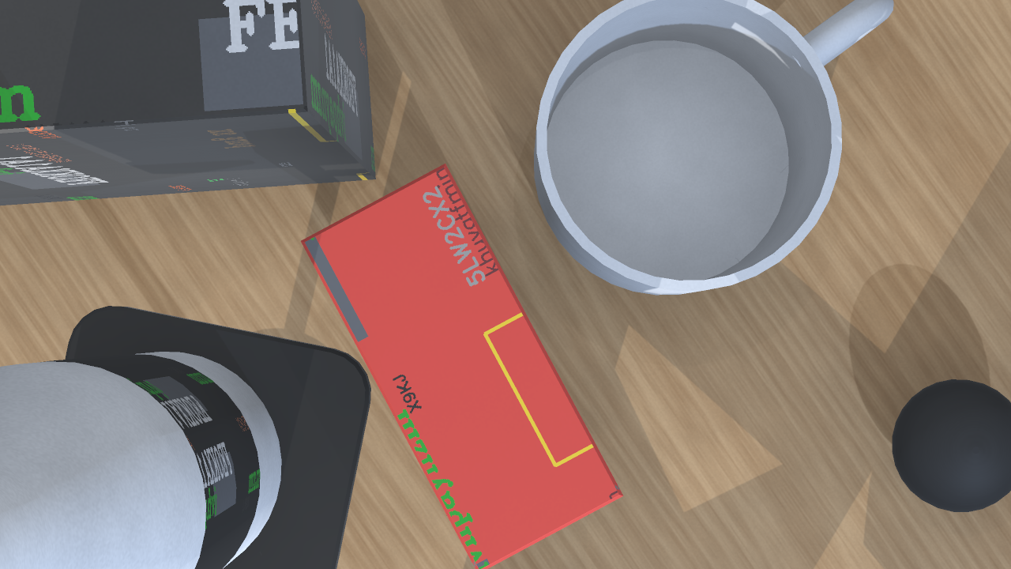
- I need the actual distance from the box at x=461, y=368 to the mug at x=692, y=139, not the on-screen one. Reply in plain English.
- Close to 20.7 centimetres.
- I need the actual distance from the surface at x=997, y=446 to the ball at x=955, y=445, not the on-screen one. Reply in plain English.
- Close to 1.3 centimetres.
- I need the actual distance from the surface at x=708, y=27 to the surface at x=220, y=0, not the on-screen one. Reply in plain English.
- Close to 20.6 centimetres.
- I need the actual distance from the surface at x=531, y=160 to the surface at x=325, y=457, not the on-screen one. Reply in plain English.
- Close to 17.1 centimetres.
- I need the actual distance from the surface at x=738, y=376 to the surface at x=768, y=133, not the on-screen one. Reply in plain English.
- Close to 8.2 centimetres.
